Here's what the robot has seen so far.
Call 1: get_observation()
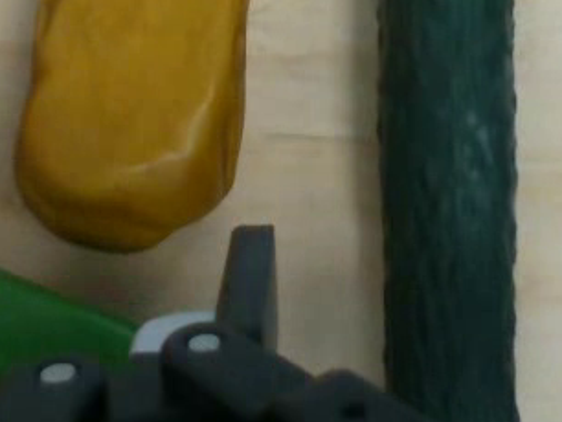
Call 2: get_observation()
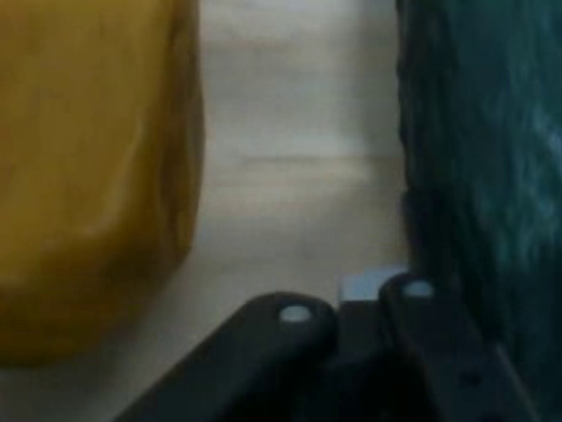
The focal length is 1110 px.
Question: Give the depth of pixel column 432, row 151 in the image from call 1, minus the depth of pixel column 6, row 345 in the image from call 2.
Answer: 0.102m

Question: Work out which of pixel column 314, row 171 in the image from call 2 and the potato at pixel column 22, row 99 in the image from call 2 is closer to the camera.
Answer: the potato at pixel column 22, row 99 in the image from call 2

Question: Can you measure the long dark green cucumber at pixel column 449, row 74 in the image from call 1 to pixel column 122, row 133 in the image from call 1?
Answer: 0.086m

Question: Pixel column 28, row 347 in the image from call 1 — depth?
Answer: 0.247m

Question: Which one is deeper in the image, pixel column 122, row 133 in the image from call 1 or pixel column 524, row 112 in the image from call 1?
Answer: pixel column 524, row 112 in the image from call 1

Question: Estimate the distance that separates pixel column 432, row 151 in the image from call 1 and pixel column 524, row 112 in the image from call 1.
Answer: 0.051m

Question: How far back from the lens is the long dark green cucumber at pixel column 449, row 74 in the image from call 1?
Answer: 0.289m

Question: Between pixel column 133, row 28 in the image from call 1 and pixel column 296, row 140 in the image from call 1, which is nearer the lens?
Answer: pixel column 133, row 28 in the image from call 1

